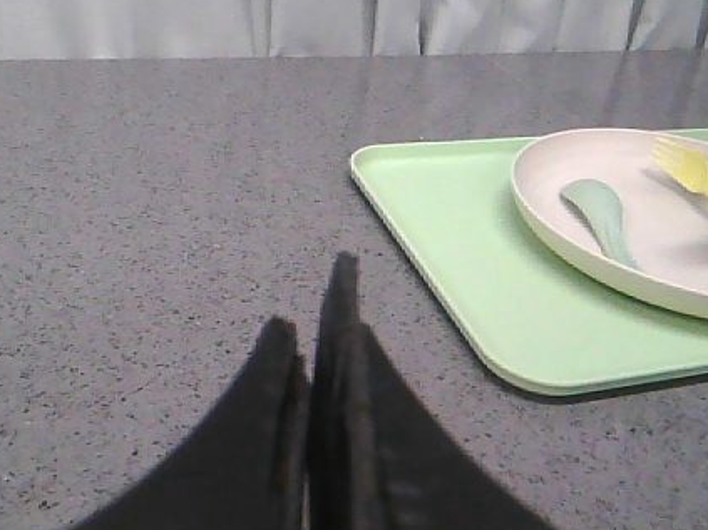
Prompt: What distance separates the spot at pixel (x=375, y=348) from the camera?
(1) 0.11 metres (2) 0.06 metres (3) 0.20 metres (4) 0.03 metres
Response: (1)

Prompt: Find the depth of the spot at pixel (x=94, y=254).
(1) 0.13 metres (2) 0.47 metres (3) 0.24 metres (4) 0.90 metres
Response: (2)

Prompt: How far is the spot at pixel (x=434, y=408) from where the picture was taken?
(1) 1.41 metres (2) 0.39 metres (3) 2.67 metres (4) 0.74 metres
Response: (2)

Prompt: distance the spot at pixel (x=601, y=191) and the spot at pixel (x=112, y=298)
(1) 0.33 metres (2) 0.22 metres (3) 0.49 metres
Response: (1)

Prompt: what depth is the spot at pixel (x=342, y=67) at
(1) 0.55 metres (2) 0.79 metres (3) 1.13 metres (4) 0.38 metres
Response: (2)

